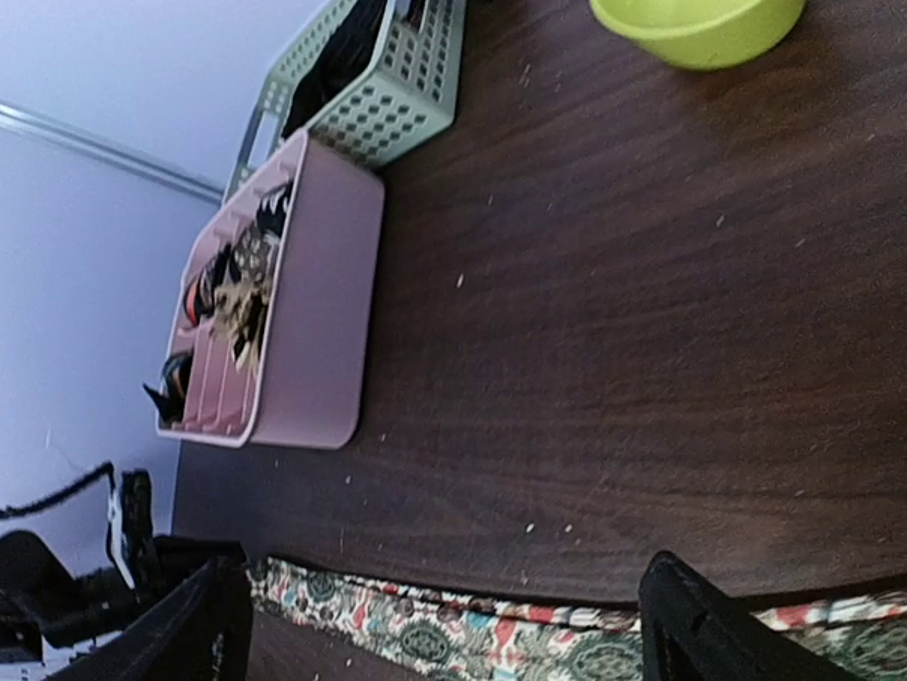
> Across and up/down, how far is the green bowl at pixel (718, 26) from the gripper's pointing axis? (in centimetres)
Right: 11.0 cm; up: 12.9 cm
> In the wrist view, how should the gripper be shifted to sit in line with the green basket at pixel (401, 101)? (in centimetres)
Left: 2.5 cm; up: 9.1 cm
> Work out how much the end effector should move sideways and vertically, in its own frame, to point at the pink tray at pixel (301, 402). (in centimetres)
Left: 8.6 cm; down: 8.6 cm
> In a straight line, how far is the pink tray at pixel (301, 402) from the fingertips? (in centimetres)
Approximately 23.4 cm
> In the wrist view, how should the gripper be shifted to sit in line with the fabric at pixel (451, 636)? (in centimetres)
Right: 0.7 cm; down: 15.7 cm
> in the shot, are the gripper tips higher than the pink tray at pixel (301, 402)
No
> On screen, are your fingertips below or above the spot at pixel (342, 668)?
Above
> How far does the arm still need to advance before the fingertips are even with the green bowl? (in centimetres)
Approximately 12.7 cm
